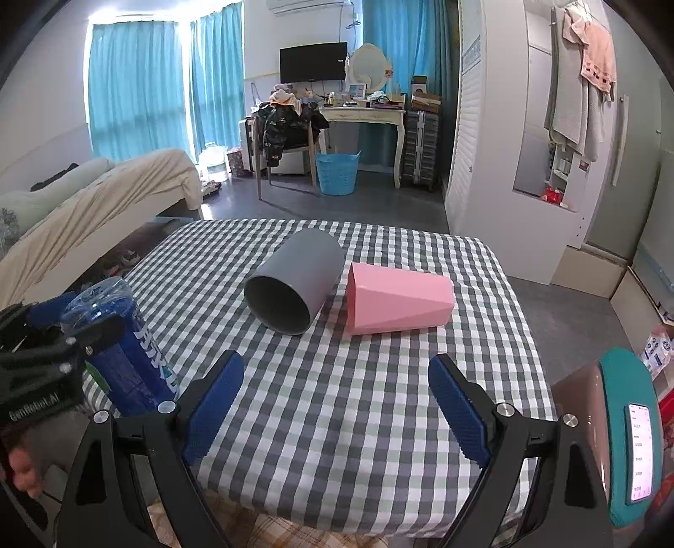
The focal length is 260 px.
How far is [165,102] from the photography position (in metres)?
2.15

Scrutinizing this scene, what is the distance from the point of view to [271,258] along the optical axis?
23.9cm

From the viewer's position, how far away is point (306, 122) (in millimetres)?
1544

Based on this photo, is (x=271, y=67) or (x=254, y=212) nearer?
(x=254, y=212)

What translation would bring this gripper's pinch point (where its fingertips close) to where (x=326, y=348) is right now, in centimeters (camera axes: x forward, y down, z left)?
(10.6, 2.4, 1.1)

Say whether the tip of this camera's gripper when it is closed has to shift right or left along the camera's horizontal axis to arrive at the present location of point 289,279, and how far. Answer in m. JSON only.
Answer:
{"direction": "left", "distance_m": 0.040}

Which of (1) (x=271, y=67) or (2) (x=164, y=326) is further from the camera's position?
(1) (x=271, y=67)

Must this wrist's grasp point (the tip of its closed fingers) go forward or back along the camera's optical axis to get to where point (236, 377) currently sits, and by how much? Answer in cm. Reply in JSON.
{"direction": "back", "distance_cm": 3.2}

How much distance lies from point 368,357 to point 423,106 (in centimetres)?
222.2

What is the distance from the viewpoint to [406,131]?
1848 mm

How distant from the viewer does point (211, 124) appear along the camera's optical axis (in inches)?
108.52

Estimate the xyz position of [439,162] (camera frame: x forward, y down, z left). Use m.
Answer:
(1.989, -1.061, -0.906)

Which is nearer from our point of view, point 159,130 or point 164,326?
point 164,326

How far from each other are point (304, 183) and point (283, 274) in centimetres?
222.9

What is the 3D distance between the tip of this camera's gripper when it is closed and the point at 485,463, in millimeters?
89

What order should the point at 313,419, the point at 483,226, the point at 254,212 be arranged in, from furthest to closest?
the point at 254,212, the point at 483,226, the point at 313,419

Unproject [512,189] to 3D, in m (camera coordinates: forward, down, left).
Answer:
(0.889, -0.408, -0.763)

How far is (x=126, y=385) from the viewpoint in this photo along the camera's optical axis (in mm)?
129

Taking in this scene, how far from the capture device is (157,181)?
3.847ft

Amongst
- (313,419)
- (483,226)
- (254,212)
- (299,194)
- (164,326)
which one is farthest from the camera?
(299,194)

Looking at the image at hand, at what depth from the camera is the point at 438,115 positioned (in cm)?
168.3

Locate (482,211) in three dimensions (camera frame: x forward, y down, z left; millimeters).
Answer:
(1002, -322, -656)

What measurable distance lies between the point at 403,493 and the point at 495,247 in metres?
1.23

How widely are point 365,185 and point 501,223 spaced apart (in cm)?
141.8

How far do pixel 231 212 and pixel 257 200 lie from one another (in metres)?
0.25

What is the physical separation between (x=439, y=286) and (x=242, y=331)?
199 mm

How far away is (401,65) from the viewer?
1.76m
